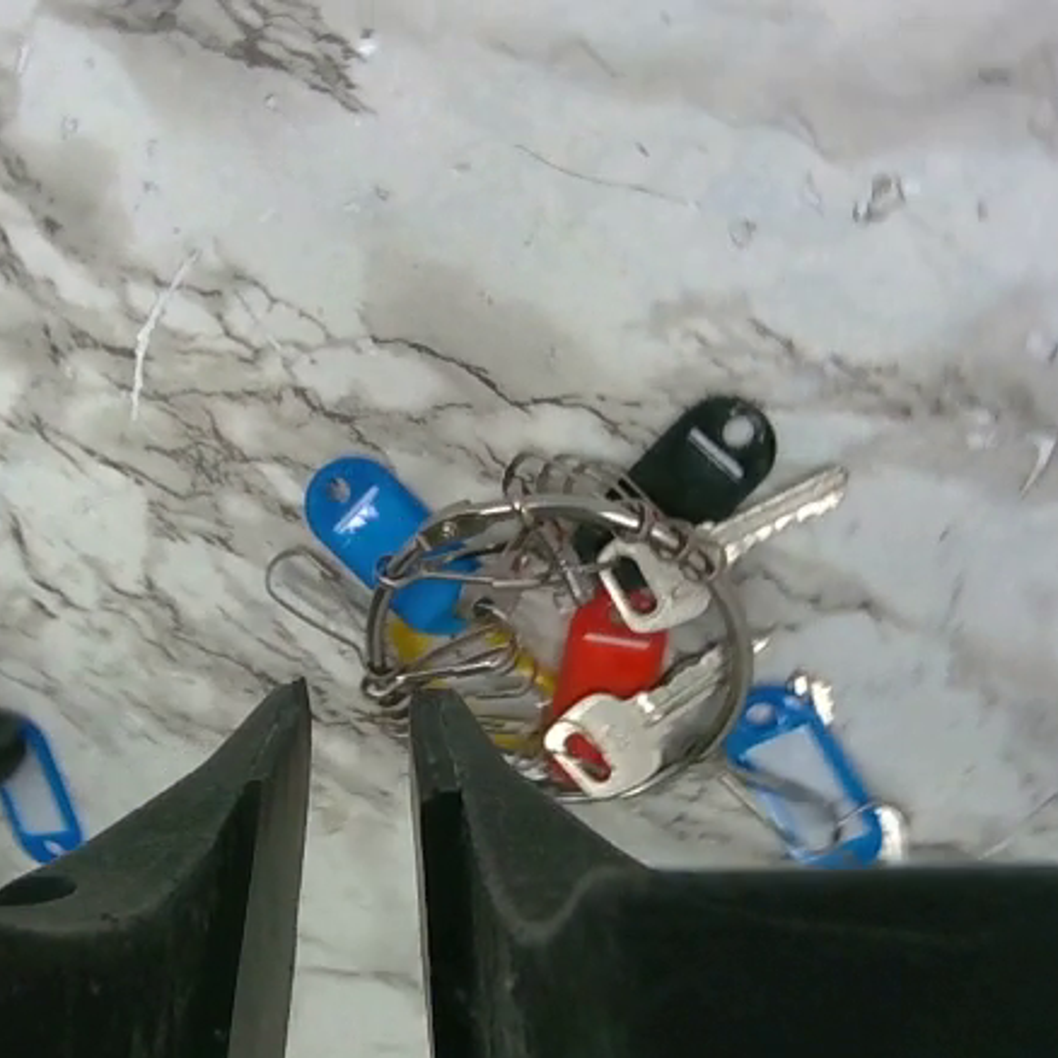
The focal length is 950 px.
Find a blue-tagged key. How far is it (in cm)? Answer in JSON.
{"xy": [788, 754], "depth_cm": 21.5}
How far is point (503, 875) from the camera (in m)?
0.07
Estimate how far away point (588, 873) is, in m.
0.07
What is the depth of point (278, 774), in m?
0.11
